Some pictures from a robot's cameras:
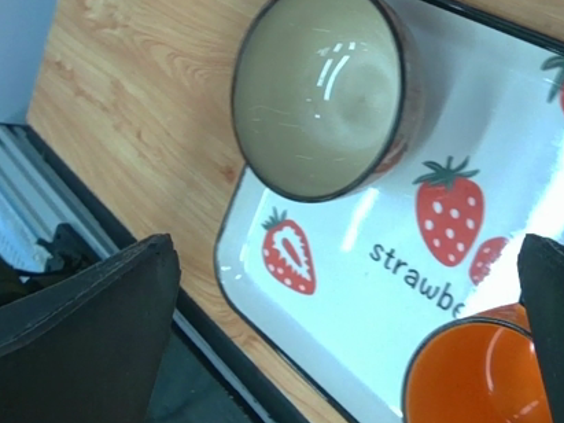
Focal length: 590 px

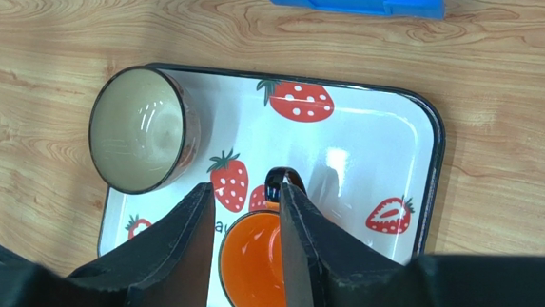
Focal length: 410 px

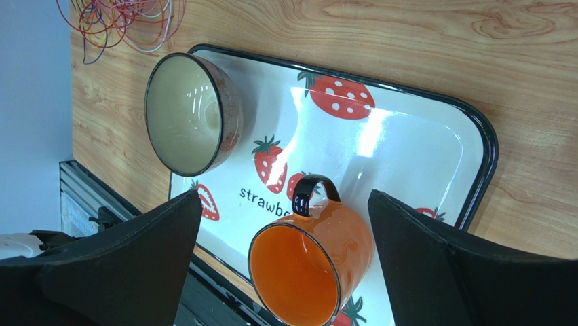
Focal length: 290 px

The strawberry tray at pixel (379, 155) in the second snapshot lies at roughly 0.361 m from the camera.
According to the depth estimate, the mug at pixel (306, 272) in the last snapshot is 0.289 m from the camera.
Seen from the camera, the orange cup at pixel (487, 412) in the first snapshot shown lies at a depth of 0.311 m.
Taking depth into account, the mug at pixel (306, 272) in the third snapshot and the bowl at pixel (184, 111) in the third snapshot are 0.233 m apart.
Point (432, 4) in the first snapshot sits 0.342 m from the camera.
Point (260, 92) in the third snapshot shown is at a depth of 0.324 m.
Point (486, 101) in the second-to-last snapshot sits 0.334 m from the camera.
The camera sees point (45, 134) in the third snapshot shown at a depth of 0.646 m.
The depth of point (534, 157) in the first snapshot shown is 0.311 m.
